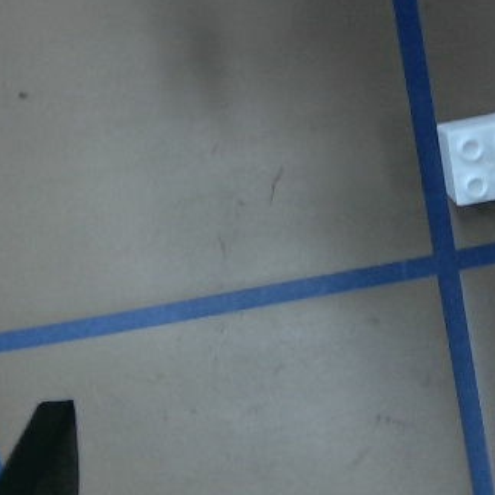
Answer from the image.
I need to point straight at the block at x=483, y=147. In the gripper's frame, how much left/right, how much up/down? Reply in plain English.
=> To center the block at x=483, y=147 on the tool axis, the gripper moves 8.9 cm right and 4.5 cm up.
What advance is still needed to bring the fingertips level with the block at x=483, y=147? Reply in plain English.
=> The axial distance from the jaws to the block at x=483, y=147 is 14.2 cm.
